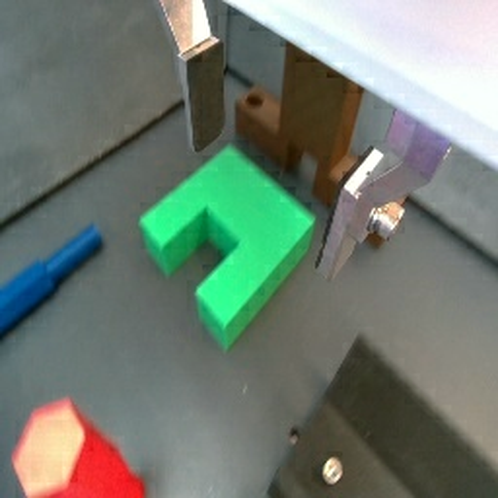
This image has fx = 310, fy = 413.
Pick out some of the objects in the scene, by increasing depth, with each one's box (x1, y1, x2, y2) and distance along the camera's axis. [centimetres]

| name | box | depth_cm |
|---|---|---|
| red hexagonal block | [12, 399, 144, 498] | 10.1 |
| blue plastic peg | [0, 226, 103, 337] | 22.8 |
| green U-shaped block | [140, 146, 315, 350] | 23.8 |
| brown block | [280, 43, 364, 165] | 24.4 |
| brown block | [235, 88, 303, 169] | 30.8 |

